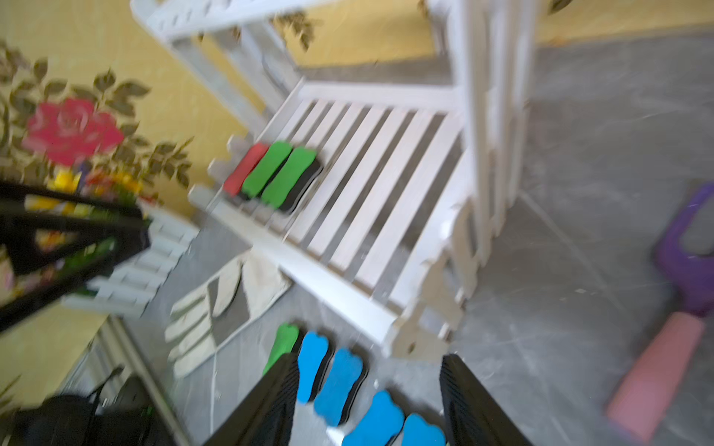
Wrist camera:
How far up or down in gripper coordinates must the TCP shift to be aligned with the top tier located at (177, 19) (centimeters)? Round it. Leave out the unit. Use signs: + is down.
-13
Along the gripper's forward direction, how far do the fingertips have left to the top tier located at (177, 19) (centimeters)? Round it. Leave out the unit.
18
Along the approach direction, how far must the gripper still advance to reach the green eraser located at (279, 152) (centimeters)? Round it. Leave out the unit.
23
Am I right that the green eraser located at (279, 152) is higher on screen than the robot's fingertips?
Yes.
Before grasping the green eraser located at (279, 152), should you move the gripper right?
No.
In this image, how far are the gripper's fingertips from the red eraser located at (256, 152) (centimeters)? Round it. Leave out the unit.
29
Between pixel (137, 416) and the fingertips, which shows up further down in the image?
Pixel (137, 416).
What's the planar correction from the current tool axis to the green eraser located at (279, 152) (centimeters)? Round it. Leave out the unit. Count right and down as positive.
-10, -3
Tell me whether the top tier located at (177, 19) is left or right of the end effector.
left
